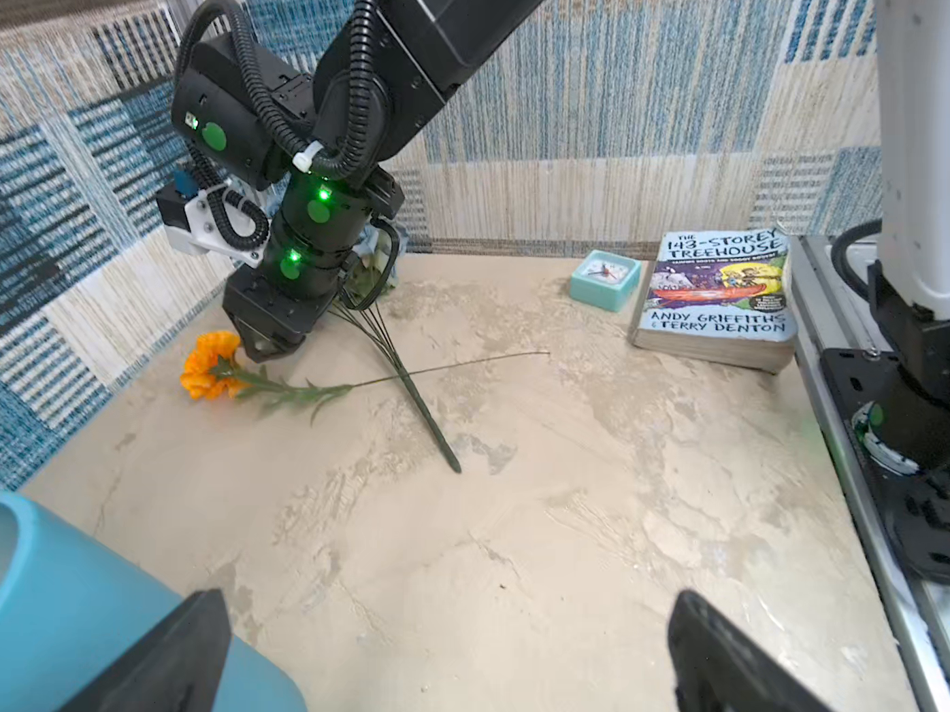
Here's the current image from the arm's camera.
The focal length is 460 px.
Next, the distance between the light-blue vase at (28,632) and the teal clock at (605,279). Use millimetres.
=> 516 millimetres
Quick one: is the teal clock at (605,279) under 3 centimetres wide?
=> No
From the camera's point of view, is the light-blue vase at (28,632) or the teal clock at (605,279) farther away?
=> The teal clock
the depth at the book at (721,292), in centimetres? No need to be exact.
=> 47 centimetres
